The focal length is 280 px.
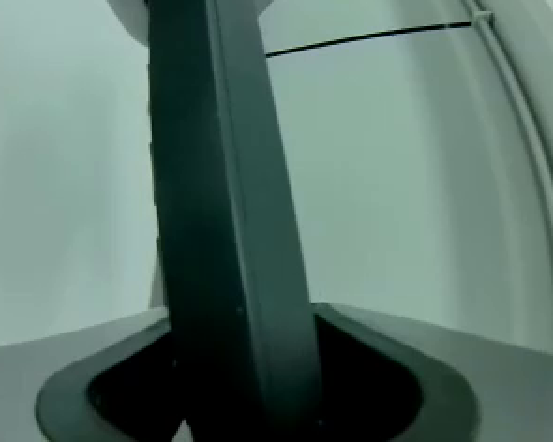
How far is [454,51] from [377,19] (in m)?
0.300

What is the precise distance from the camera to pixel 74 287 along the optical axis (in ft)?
1.376

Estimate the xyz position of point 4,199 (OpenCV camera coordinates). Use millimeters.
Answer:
(-382, -13, 300)

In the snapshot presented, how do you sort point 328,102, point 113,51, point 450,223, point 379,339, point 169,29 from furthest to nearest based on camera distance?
point 328,102
point 450,223
point 113,51
point 379,339
point 169,29

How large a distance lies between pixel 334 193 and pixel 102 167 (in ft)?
1.893

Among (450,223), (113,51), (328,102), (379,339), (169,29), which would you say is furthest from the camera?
(328,102)

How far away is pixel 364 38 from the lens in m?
0.849

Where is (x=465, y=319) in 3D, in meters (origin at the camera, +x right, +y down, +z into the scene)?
(0.456, 0.250, 0.634)

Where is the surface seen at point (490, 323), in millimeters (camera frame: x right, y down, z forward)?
(518, 265, 617)

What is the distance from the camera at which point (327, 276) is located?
731mm

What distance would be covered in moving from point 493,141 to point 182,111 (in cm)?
92.6

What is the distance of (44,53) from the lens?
0.317 meters

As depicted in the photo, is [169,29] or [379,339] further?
[379,339]

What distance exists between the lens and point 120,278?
0.521m

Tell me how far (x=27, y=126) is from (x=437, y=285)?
0.897m

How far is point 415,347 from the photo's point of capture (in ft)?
0.257

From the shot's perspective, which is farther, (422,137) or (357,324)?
(422,137)

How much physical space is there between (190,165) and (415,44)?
3.504 feet

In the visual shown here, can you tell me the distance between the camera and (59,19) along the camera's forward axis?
0.325 m

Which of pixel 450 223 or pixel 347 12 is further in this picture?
pixel 347 12

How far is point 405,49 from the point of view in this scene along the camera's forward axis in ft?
2.663

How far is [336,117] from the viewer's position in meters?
0.822

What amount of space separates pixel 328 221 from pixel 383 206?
5.86 inches
